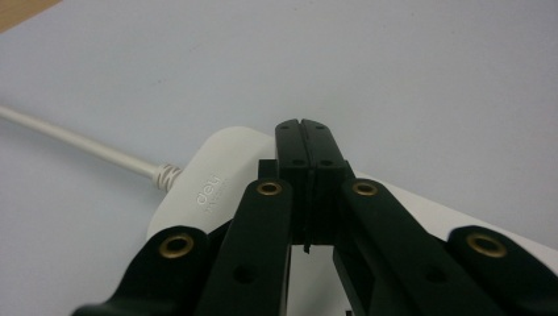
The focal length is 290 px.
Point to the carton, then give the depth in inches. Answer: This photo doesn't show any carton.
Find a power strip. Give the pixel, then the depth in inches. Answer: 217,173, 4.8 in
